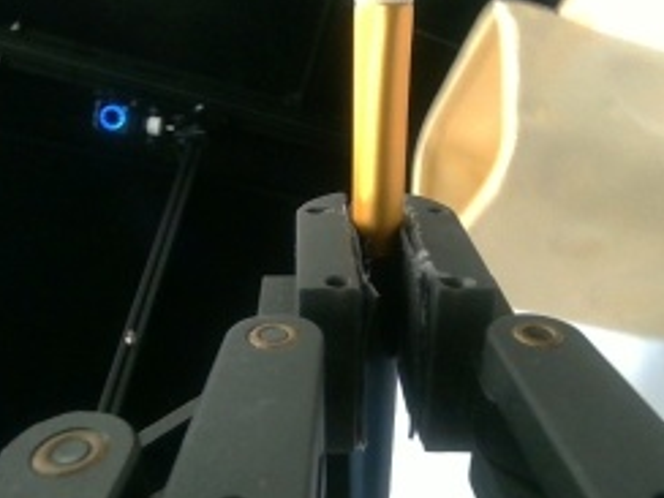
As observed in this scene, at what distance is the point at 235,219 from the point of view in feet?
4.72

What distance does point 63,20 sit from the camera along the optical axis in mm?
1317

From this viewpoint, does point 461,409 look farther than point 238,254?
No

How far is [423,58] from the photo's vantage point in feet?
4.72

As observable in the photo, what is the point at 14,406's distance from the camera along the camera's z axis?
3.924 ft

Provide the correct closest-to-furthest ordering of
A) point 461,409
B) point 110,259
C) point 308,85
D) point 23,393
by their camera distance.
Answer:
point 461,409
point 23,393
point 110,259
point 308,85

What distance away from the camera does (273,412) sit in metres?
0.06

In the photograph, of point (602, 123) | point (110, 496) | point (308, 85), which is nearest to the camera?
point (110, 496)

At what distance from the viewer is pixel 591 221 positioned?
173 mm

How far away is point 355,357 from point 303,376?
0.72 inches

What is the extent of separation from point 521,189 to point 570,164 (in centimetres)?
1.5

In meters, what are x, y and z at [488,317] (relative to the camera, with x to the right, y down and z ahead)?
(0.021, 0.009, 0.080)

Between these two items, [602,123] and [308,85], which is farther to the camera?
[308,85]

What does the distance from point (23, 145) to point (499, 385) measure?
57.22 inches

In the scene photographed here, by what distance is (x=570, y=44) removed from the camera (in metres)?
0.19

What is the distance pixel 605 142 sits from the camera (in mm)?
169

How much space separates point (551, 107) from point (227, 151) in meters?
1.36

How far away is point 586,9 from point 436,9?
3.561 feet

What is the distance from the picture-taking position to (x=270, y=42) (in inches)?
53.79

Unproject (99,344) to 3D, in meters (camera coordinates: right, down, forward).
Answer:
(-0.494, 0.203, 1.248)

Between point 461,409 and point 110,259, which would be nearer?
point 461,409

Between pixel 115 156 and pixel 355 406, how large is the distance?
1.42 m

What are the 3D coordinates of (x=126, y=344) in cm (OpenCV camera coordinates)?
(-40.8, 19.0, 116.9)
